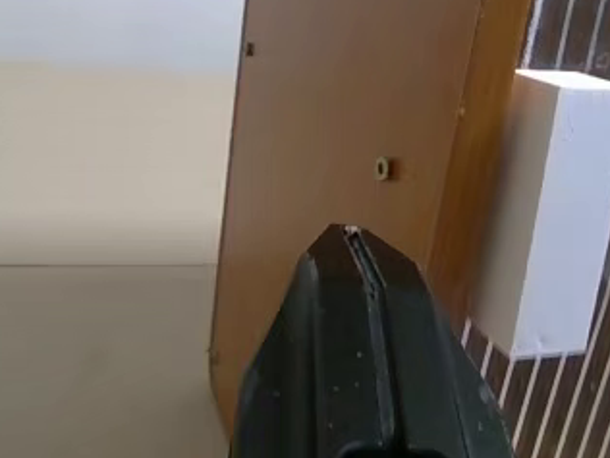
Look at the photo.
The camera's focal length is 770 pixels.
Question: In this picture, how far from the camera is the spot at pixel (485, 109)?
Answer: Approx. 10.9 cm.

Question: Would you say the spot at pixel (388, 424) lies more than 9 cm from where the camera is?
Answer: No.

Question: Say the depth of the spot at pixel (578, 74).
Answer: Approx. 11.8 cm.

Question: Distance between the spot at pixel (578, 74) and the spot at pixel (485, 109) please
Answer: Approx. 2.0 cm.

Question: How far into the scene is the spot at pixel (506, 346), counting from the camera?
Answer: Approx. 11.5 cm.

Question: Is the spot at pixel (415, 370) out past 3 cm from the camera?
Answer: Yes.

Question: which one is more distant the spot at pixel (304, 290) or the spot at pixel (340, 457)
Answer: The spot at pixel (304, 290).

